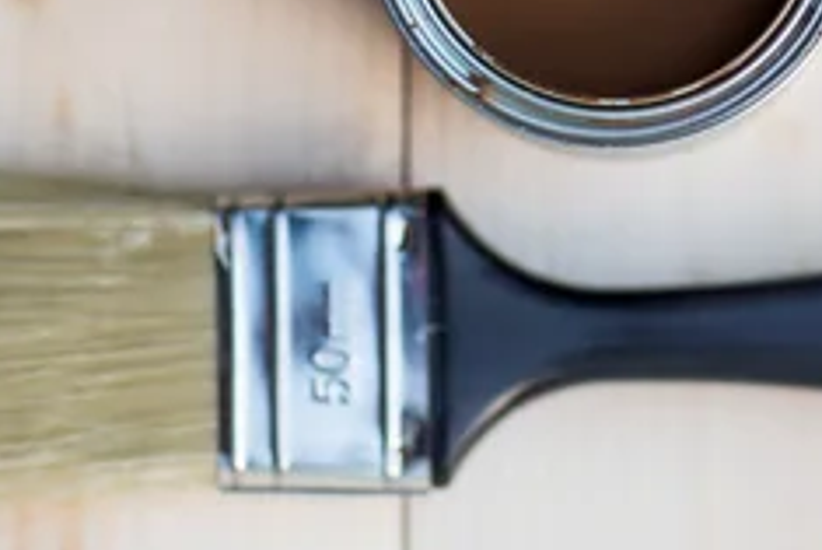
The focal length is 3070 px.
breadth of the metal ferrule at (327, 348):
5.0 cm
